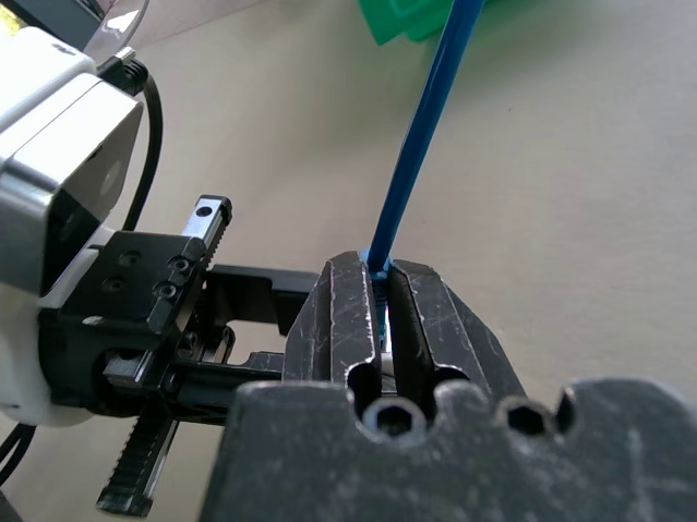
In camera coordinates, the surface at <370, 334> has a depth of 68 millimeters.
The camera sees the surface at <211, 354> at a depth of 143 millimeters.
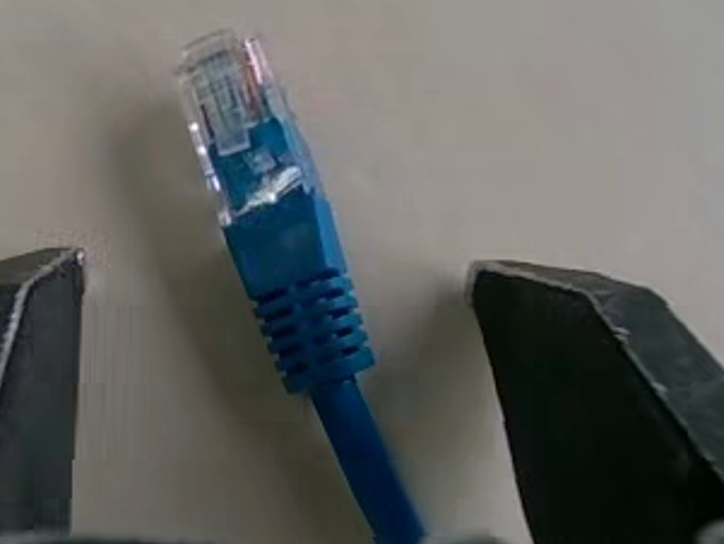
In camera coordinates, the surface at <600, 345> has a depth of 85 millimeters.
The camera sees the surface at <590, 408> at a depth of 87 millimeters.
